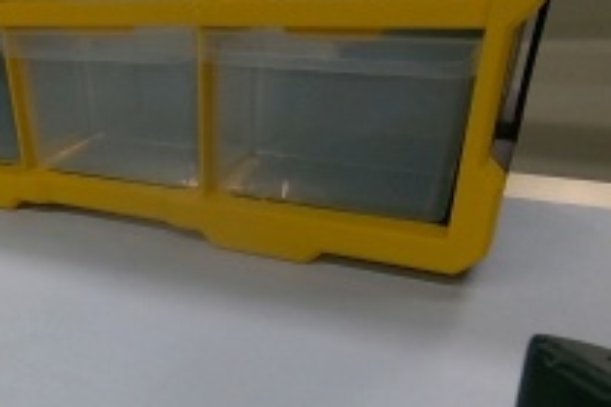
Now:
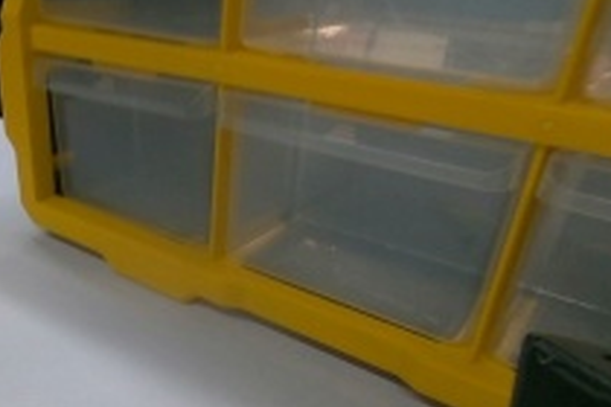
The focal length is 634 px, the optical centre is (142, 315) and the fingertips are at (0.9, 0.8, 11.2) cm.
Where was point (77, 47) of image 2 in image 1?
out of view
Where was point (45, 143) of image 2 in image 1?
out of view
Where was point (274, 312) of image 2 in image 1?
[76, 197]
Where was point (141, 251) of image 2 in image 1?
out of view
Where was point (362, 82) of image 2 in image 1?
[89, 6]
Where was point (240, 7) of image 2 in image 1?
out of view
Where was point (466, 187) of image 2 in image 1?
[163, 64]
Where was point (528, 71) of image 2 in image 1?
out of view
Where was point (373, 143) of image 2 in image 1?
[104, 47]
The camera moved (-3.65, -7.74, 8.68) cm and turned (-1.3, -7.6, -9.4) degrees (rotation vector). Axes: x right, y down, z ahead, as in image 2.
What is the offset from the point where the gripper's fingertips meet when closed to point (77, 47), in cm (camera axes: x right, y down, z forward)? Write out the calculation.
Same point in image 1: out of view, so can't triangulate
Depth ≈ 30.1 cm
Right of the camera = (x − centre x) × depth / focal length = (77 − 142) × 30.1 / 634 = -3.1 cm
Down from the camera = (y − centre y) × depth / focal length = (47 − 315) × 30.1 / 634 = -12.7 cm
From the fingertips = (right, down, depth) − fingertips = (-3.1, -12.7, 30.1) − (0.9, 0.8, 11.2) = (-4.0, -13.5, 18.9) cm
Would closing now pinch that exact spot? no
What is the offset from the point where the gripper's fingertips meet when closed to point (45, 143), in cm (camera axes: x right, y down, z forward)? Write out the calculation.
Same point in image 1: out of view, so can't triangulate
Depth ≈ 35.3 cm
Right of the camera = (x − centre x) × depth / focal length = (45 − 142) × 35.3 / 634 = -5.4 cm
Down from the camera = (y − centre y) × depth / focal length = (143 − 315) × 35.3 / 634 = -9.6 cm
From the fingertips = (right, down, depth) − fingertips = (-5.4, -9.6, 35.3) − (0.9, 0.8, 11.2) = (-6.3, -10.4, 24.1) cm
Would closing now pinch that exact spot? no
